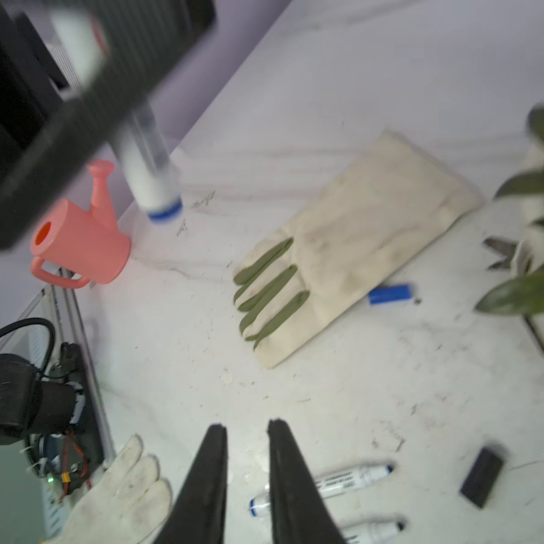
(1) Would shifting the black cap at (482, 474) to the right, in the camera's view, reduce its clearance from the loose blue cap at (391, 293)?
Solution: no
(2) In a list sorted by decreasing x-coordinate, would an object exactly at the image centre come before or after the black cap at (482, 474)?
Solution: after
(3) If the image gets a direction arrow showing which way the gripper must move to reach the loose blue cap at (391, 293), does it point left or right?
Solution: right
